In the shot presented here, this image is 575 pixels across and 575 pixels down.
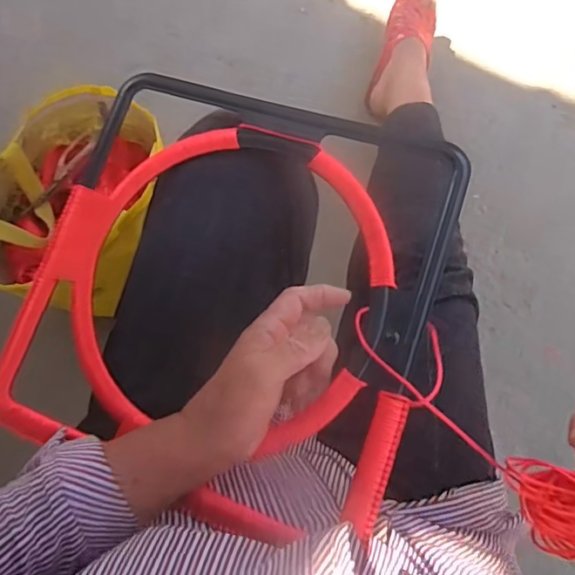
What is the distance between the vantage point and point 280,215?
482mm

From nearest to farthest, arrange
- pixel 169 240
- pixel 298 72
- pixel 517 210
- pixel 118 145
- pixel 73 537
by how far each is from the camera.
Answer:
1. pixel 73 537
2. pixel 169 240
3. pixel 118 145
4. pixel 517 210
5. pixel 298 72

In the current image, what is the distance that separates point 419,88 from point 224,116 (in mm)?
463

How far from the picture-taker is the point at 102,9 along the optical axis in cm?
103.0

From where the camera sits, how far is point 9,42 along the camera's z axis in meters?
1.010

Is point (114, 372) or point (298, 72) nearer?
point (114, 372)

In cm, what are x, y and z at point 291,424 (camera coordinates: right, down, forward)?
(0.4, 10.1, 42.3)

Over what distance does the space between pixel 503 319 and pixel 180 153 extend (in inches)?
24.04

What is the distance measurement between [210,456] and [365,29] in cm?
86.1

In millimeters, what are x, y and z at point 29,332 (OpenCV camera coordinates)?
(-222, 38, 494)

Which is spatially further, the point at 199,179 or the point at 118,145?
the point at 118,145

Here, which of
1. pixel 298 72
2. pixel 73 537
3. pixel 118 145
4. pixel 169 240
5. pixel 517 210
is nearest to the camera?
pixel 73 537

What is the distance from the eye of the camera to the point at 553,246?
0.898 metres

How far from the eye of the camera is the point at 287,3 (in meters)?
0.993

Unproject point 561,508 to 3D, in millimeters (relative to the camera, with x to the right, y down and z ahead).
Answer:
(185, 148, 380)

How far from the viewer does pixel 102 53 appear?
1038 mm

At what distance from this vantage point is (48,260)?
1.649 feet

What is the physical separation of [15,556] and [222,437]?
0.448 feet

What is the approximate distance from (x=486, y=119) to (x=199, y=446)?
0.784 metres

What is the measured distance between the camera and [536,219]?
90.6 centimetres

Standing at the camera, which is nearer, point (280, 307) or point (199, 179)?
point (280, 307)

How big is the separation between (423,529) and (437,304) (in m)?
0.209

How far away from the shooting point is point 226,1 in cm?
97.8
